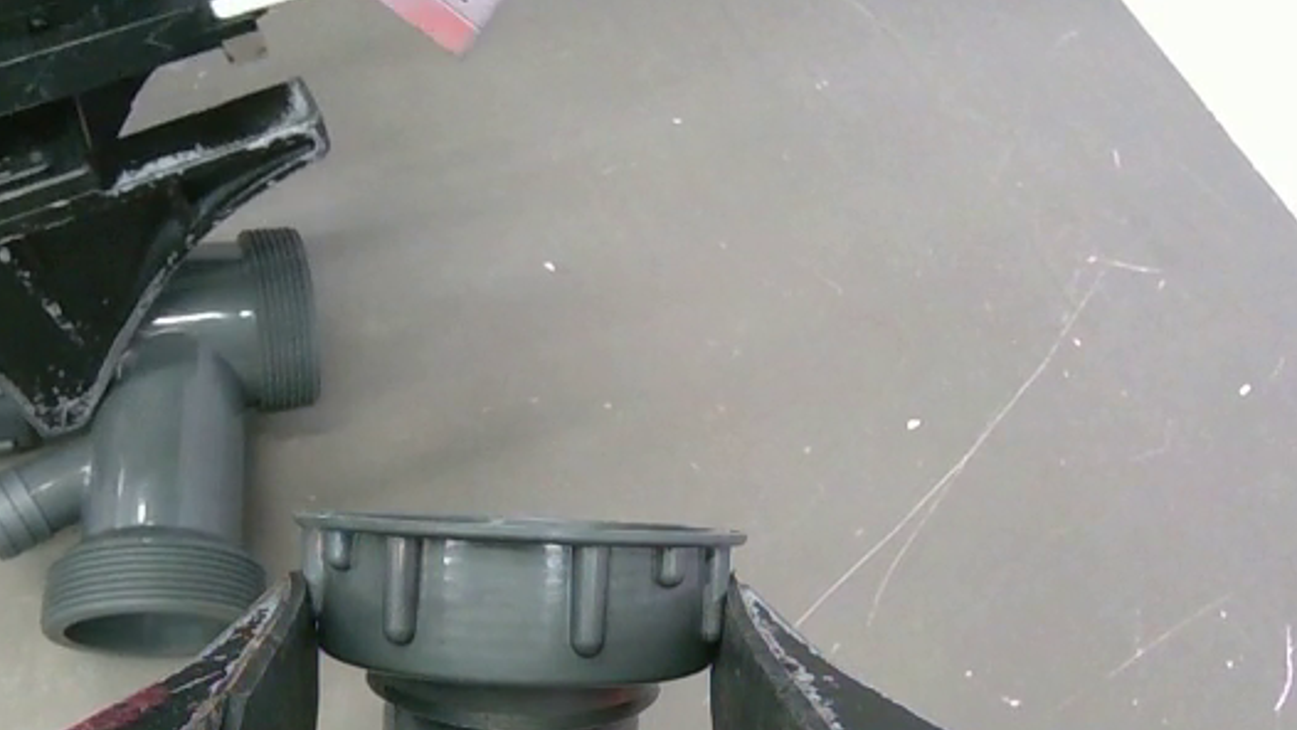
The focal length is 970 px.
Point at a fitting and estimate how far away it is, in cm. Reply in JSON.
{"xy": [161, 575], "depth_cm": 24.8}
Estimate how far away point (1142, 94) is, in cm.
52.5
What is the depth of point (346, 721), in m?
0.295
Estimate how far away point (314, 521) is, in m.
0.135
